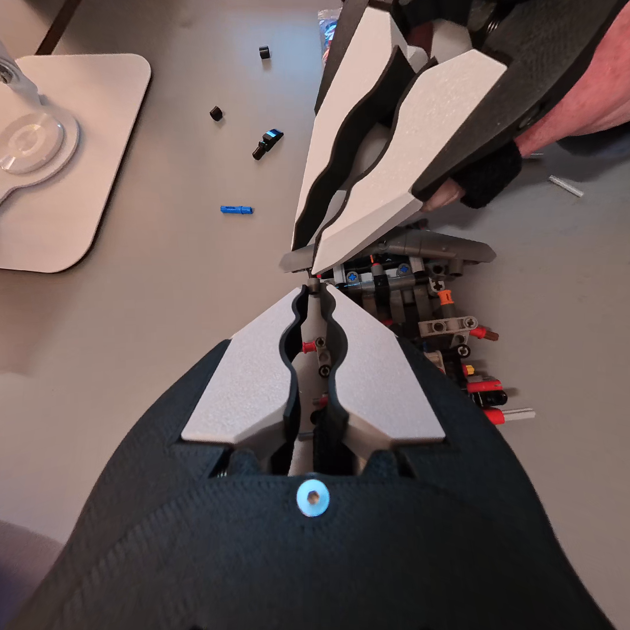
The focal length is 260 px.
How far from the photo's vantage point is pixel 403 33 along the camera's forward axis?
0.345 feet

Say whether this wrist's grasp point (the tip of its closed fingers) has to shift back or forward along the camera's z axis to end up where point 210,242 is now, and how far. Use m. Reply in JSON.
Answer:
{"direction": "forward", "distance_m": 0.050}

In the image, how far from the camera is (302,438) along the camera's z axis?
0.529 ft

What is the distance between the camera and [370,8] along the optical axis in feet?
0.335

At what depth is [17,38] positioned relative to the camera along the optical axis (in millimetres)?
284

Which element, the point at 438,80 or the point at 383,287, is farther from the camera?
the point at 383,287

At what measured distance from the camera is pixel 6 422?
0.594 feet

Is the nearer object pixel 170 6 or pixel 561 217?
pixel 561 217

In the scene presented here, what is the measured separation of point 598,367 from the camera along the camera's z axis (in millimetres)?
155

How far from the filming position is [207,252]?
0.654ft

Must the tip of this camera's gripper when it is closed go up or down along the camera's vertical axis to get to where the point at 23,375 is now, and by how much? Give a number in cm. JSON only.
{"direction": "down", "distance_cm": 5.9}

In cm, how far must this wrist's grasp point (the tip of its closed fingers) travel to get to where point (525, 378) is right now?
13.6

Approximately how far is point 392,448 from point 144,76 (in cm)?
36.0

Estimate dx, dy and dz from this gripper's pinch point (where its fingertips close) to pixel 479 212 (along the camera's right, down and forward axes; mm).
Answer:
(116, -57, 34)

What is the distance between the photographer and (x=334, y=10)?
241 millimetres

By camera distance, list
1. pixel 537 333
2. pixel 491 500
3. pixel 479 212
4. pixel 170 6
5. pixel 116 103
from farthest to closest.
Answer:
1. pixel 170 6
2. pixel 116 103
3. pixel 479 212
4. pixel 537 333
5. pixel 491 500

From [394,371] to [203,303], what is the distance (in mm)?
153

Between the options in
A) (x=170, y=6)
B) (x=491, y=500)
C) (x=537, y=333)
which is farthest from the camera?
(x=170, y=6)

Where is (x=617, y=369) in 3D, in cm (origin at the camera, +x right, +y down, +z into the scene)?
(17.6, 3.2, 15.4)

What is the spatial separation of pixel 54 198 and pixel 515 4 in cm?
31.1

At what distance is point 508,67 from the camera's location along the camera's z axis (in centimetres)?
7.7

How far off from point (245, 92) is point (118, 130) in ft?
0.384

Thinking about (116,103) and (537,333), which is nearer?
(537,333)

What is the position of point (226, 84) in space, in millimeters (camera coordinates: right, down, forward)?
(-80, -208, 239)

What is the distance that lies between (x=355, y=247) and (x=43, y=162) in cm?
28.4

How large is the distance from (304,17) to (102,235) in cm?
27.3

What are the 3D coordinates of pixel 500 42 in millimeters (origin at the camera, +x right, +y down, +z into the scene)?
(54, -80, 77)
